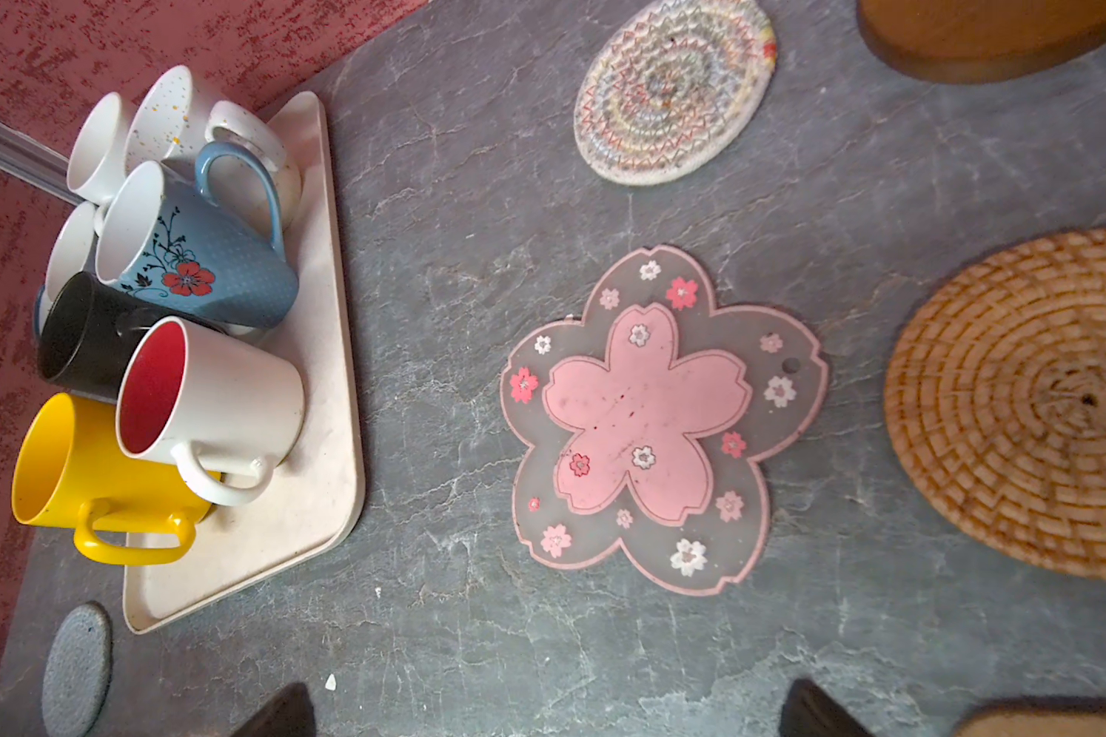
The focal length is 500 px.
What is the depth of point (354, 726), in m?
0.280
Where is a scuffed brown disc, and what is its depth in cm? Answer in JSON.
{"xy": [1074, 396], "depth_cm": 16.0}
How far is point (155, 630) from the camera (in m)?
0.377
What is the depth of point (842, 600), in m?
0.182
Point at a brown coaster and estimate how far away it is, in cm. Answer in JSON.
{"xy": [950, 41], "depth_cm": 19.4}
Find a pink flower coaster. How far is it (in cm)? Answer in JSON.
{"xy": [654, 396], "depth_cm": 23.1}
